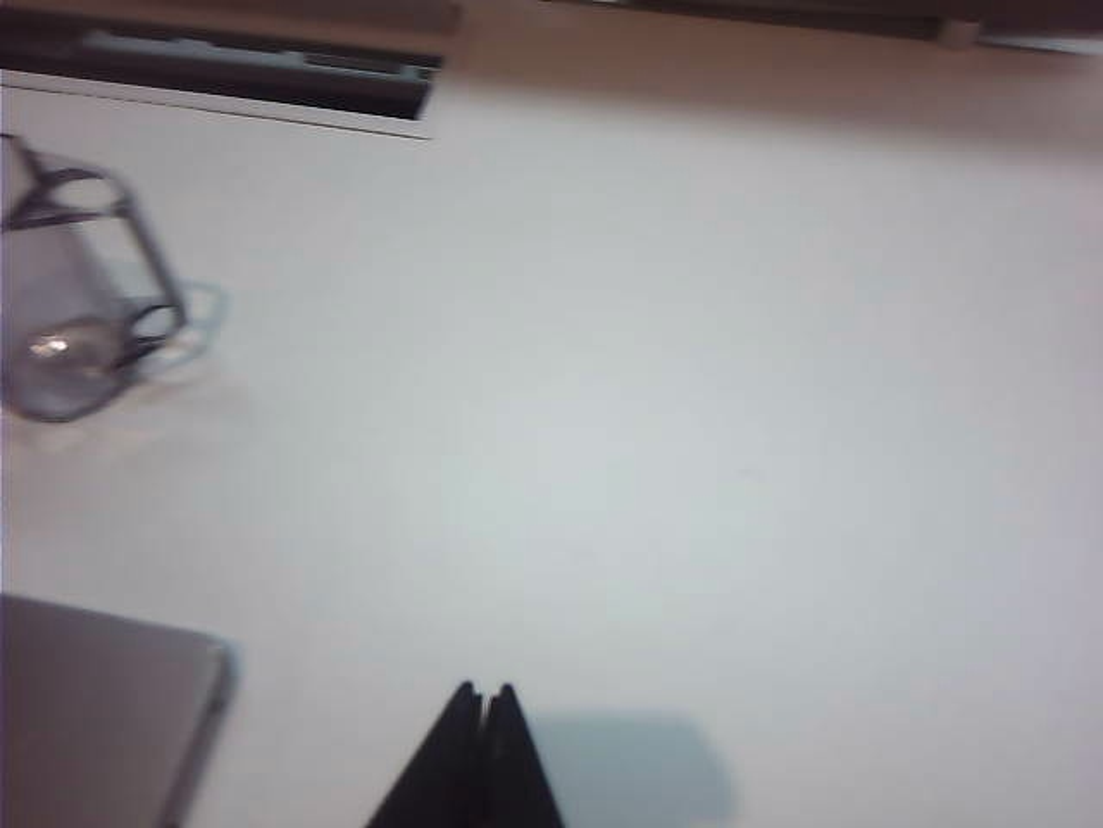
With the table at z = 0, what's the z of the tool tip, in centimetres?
About 19.5 centimeters.
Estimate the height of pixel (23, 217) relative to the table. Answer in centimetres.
About 9.7 centimeters.
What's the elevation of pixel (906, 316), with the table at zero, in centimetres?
About 0.0 centimeters.
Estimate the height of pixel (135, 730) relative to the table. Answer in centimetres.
About 1.9 centimeters.
